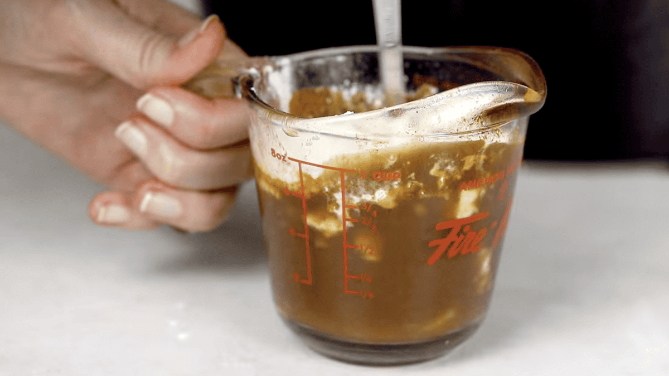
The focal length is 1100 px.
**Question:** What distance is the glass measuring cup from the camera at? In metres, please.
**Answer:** 0.329

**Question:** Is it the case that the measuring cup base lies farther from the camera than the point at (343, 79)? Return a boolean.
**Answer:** False

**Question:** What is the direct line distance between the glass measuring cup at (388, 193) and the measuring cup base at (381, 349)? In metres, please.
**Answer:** 0.054

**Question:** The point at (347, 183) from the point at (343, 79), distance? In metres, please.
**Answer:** 0.091

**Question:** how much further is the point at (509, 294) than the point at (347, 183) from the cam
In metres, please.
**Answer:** 0.088

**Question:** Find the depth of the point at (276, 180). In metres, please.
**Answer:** 0.347

